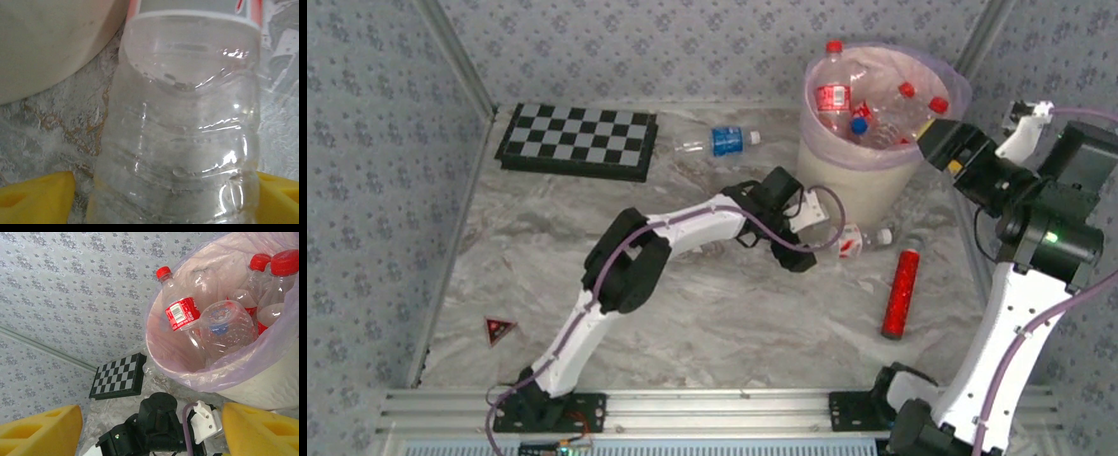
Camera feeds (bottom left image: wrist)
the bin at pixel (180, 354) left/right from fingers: 2.1 inches to the right.
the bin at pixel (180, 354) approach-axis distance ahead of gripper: 8.7 inches.
